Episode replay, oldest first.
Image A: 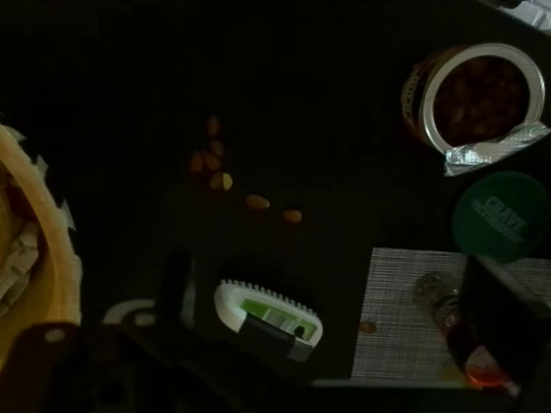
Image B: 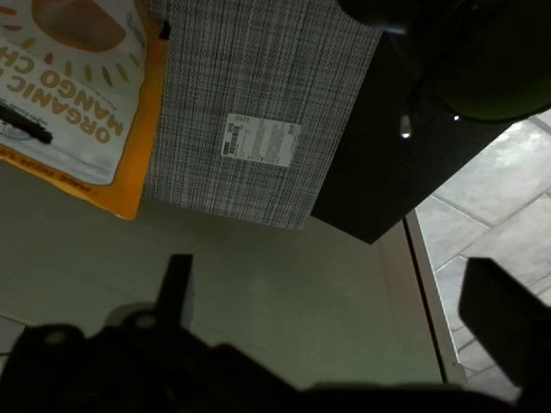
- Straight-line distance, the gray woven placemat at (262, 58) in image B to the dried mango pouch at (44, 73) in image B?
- I'd say 17.0 cm.
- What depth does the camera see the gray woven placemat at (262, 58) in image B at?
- I'd estimate 37.6 cm.
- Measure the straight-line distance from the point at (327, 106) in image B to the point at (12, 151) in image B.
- Roughly 25.2 cm.
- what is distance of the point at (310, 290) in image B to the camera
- 58.9 cm or so.
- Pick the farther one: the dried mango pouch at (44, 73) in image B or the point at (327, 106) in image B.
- The point at (327, 106) in image B sits farther back.
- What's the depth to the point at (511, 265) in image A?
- 47.9 cm from the camera.
